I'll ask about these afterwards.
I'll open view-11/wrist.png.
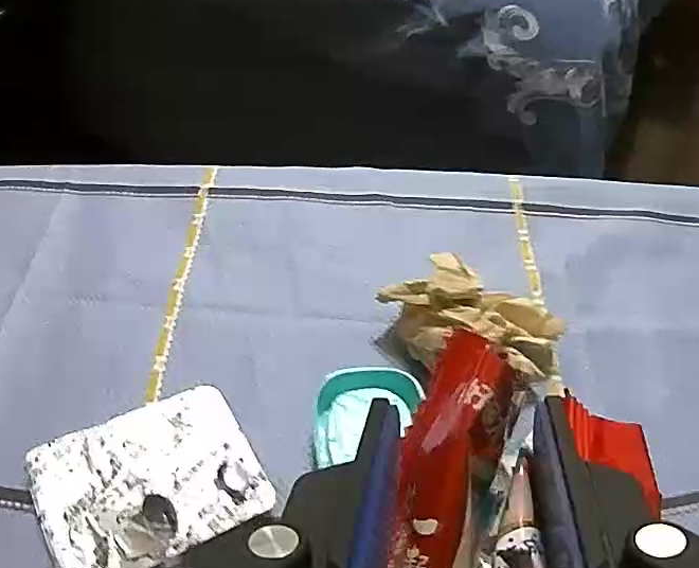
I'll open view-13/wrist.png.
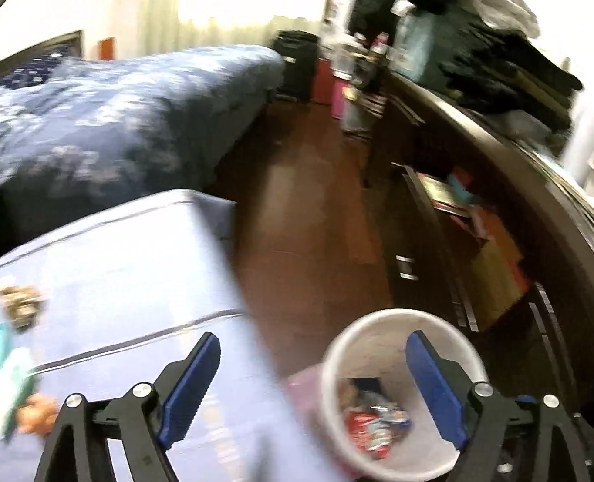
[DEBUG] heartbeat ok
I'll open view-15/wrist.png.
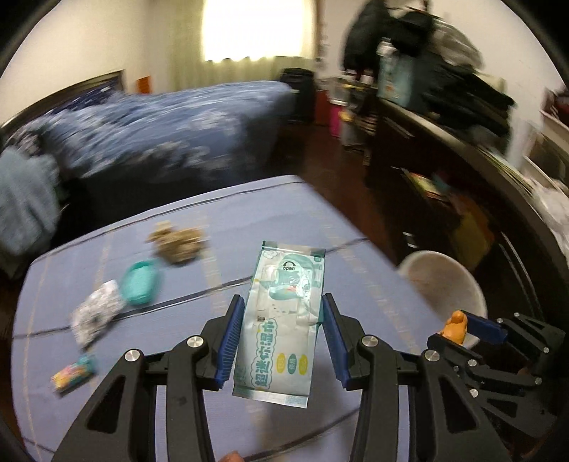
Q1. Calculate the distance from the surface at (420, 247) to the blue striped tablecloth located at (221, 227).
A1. About 71.1 cm

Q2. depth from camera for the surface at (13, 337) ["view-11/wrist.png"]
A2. About 24.9 cm

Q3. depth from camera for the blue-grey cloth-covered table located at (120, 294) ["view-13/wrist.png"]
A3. About 19.8 cm

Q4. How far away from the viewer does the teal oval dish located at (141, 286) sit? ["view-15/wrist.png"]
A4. About 19.7 cm

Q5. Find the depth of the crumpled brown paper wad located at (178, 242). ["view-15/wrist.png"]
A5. About 23.0 cm

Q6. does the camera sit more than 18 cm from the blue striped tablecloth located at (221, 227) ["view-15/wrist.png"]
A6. Yes

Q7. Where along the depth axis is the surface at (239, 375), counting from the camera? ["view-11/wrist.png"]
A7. About 24.5 cm

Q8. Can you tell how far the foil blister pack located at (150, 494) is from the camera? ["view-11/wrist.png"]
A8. About 20.2 cm

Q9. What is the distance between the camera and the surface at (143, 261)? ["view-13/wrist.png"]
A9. About 22.8 cm

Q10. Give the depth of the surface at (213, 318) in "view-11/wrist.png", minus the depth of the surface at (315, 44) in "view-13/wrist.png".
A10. -174.2 cm

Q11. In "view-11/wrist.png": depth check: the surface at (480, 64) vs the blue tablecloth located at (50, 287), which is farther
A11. The surface at (480, 64)

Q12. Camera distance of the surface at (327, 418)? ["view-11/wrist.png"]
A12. About 22.8 cm

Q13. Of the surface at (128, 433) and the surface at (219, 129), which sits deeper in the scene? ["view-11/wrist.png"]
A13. The surface at (219, 129)

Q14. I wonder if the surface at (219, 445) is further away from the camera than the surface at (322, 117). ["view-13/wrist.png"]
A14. No

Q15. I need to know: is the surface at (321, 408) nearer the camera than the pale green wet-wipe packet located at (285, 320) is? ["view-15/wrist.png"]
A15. No

